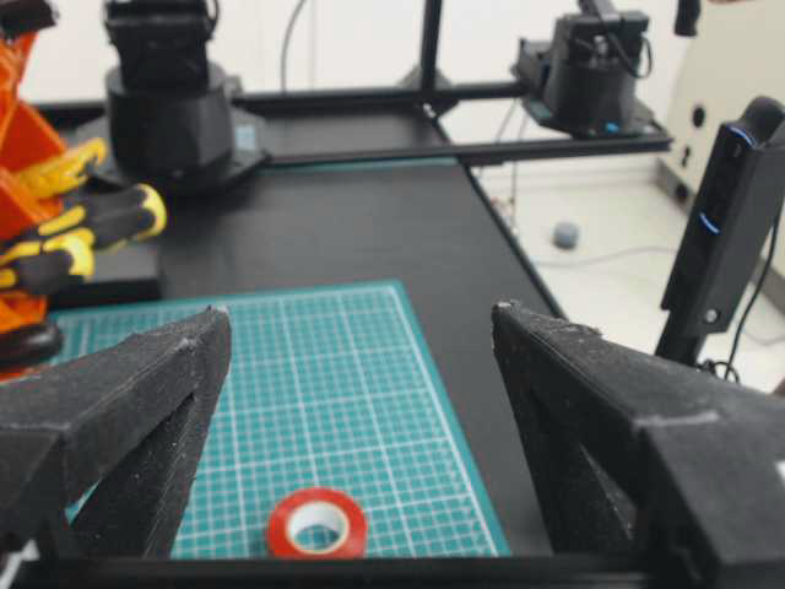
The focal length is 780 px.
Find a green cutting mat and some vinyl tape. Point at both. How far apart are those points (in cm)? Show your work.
Green cutting mat: at (333, 369), depth: about 60.1 cm
Vinyl tape: at (317, 524), depth: about 48.5 cm
Offset in the image plane: about 8.4 cm
Depth offset = 60.1 - 48.5 = 11.6 cm
Distance = sqrt(offset in the image plane^2 + depth offset^2) = sqrt(8.4^2 + 11.6^2) = 14.3 cm
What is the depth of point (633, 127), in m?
0.941
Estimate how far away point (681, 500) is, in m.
0.088
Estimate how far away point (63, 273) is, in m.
0.399
